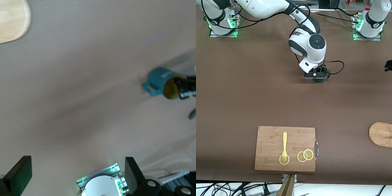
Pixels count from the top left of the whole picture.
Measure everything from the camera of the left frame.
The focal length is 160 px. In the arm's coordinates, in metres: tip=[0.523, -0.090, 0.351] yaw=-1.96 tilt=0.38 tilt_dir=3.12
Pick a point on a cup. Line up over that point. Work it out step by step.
Cup: pixel (164, 81)
Spot straight below the gripper: (68, 71)
Error right in the image ≈ 0.265 m
Error up in the image ≈ -0.021 m
Image right, in the arm's axes = (cos(yaw), sin(yaw)) = (cos(-1.96), sin(-1.96)) = (-0.379, -0.925)
Image up, in the arm's axes = (-sin(yaw), cos(yaw)) = (0.925, -0.379)
Move = error right · image right + error up · image up = 0.265 · (-0.379, -0.925) + (-0.021) · (0.925, -0.379) = (-0.120, -0.237) m
Target = tip + move = (0.523, -0.090) + (-0.120, -0.237) = (0.403, -0.327) m
Distance to move = √((-0.120)² + (-0.237)²) = 0.266 m
Lined up to begin with (within 0.02 m)? 0.266 ≥ 0.02, so no
